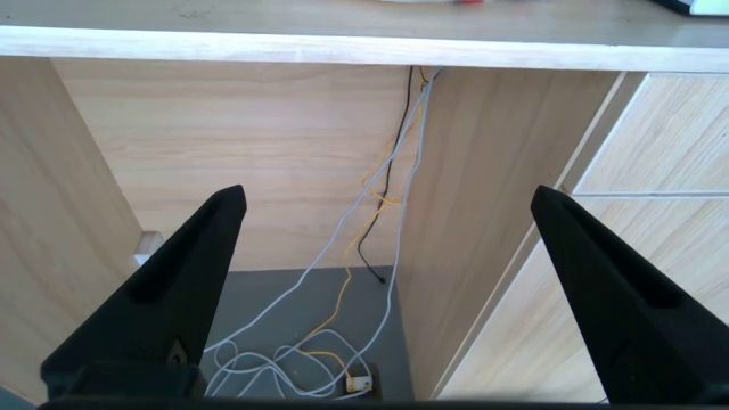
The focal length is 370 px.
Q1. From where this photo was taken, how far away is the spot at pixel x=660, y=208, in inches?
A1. I'd say 15.1 in.

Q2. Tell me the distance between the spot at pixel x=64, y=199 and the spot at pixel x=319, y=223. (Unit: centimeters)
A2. It's about 56.4 cm.

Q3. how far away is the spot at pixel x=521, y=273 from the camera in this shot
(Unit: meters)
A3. Roughly 0.463 m from the viewpoint.

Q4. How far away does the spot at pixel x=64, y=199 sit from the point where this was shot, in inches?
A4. Around 28.9 in.

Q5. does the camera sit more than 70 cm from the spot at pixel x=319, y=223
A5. Yes

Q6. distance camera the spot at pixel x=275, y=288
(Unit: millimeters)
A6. Roughly 1160 mm from the viewpoint.

